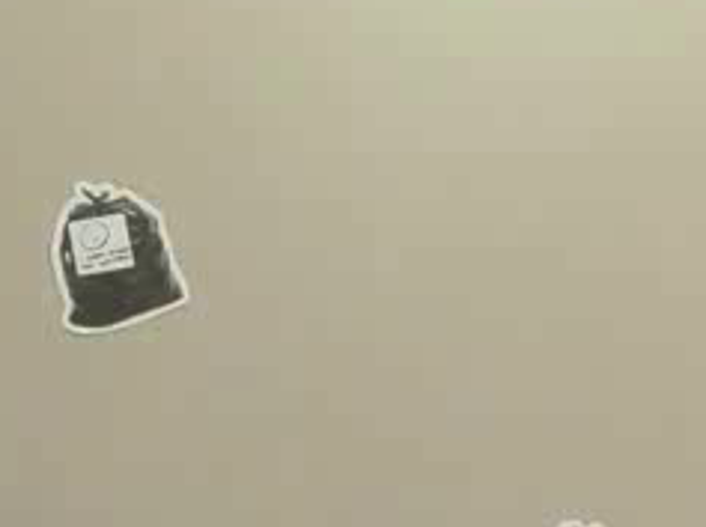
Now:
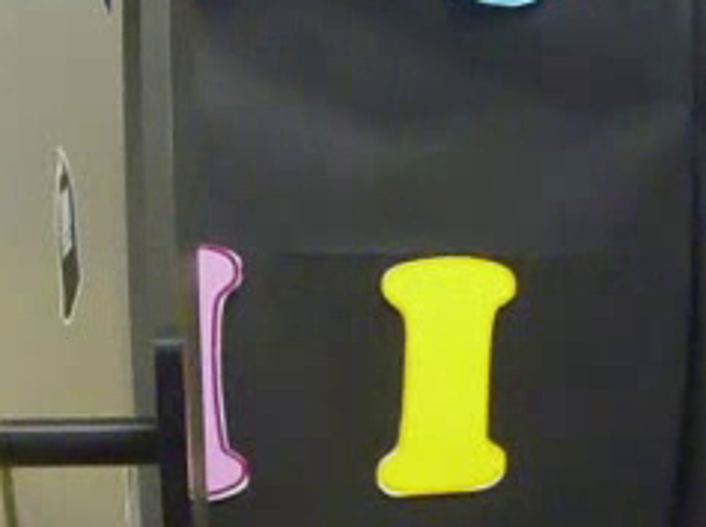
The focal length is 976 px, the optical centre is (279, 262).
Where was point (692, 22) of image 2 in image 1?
out of view
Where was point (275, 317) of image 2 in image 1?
hidden
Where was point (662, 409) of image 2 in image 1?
out of view
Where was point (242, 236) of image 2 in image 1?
hidden
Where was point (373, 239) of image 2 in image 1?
hidden
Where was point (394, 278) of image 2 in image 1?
hidden
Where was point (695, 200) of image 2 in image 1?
out of view
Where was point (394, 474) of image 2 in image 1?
hidden
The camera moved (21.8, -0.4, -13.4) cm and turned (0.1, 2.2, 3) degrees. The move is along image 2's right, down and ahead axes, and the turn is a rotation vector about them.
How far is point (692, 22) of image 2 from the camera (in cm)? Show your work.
Match in image 1: out of view, so can't triangulate
Estimated depth: about 124.2 cm
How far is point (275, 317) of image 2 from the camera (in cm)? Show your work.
Match in image 1: hidden, so can't triangulate
Estimated depth: about 114.8 cm
